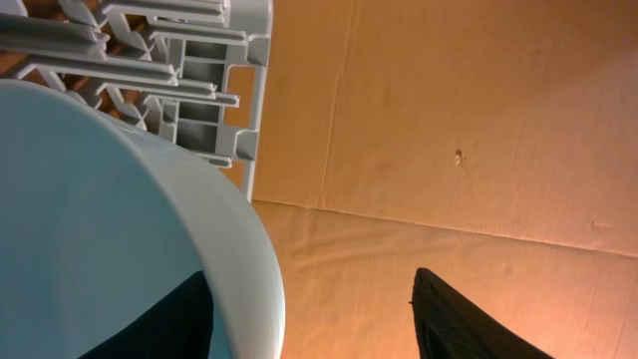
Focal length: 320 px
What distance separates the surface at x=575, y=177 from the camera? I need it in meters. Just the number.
0.457
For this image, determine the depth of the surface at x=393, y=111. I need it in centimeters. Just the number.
47.5
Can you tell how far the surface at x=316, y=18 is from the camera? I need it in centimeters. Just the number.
47.2
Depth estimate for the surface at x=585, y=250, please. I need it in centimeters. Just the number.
46.8
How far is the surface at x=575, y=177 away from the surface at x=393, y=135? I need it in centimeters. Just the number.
26.4
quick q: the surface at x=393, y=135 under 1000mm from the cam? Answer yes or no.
Yes
